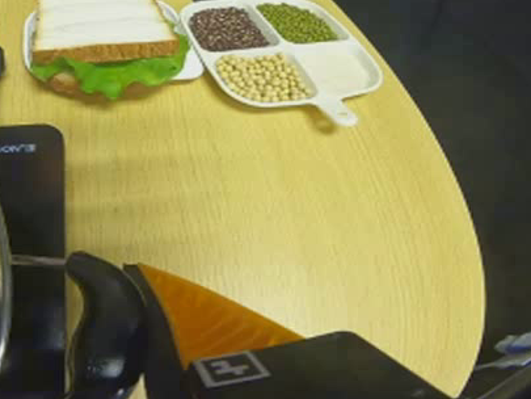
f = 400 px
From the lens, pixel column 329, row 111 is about 31.0 cm away.
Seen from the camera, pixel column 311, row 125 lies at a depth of 30.3 cm.
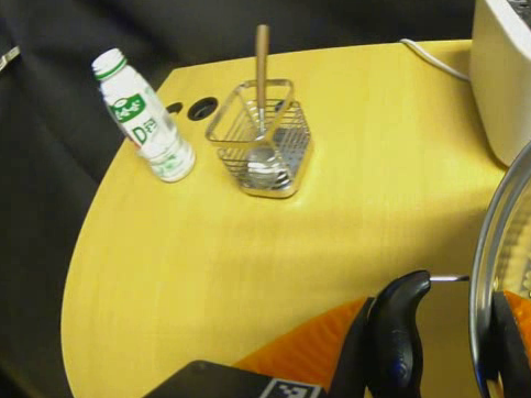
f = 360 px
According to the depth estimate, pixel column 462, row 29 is 54.3 cm from the camera.
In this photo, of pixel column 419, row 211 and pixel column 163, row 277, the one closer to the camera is pixel column 419, row 211.
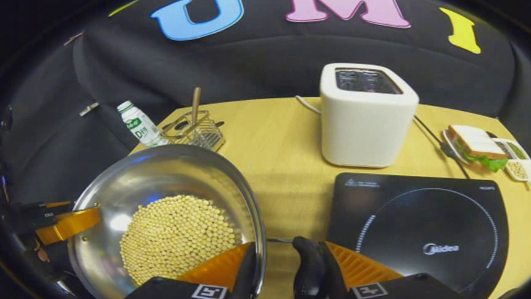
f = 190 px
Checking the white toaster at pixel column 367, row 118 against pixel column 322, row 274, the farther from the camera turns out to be the white toaster at pixel column 367, row 118.
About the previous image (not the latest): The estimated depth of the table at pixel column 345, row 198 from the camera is 37.7 cm.
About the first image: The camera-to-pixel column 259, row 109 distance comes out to 29.1 cm.
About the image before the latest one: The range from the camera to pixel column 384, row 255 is 32.3 cm.
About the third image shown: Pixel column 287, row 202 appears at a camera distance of 25.5 cm.
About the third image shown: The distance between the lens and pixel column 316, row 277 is 8.1 cm.
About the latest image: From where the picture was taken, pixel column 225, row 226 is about 18.1 cm away.
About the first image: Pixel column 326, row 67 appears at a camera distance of 34.3 cm.
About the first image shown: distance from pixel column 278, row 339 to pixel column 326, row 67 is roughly 29.9 cm
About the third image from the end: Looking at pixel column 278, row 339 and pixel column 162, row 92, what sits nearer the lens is pixel column 278, row 339.
